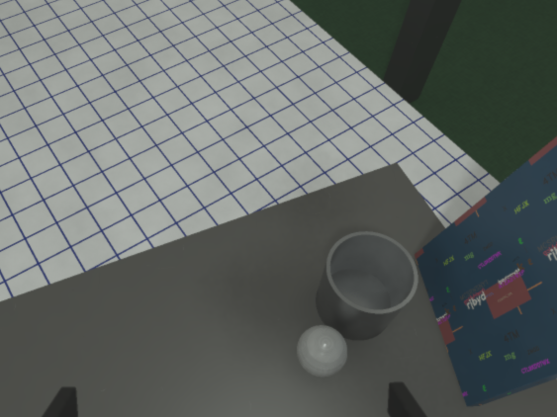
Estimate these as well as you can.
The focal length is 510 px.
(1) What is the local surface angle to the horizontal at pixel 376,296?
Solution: roughly 0°
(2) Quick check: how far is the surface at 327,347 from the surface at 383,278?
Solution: roughly 9.5 cm
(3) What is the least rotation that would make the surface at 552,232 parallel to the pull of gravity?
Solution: roughly 17°
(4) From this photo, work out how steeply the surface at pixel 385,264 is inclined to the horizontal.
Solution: roughly 89°
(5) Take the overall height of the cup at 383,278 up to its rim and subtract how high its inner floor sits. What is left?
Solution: roughly 5.9 cm
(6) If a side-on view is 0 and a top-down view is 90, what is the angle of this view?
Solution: roughly 56°
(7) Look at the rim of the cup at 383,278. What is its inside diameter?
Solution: roughly 6.4 cm
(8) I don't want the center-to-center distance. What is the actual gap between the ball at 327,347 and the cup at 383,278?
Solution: roughly 0.6 cm
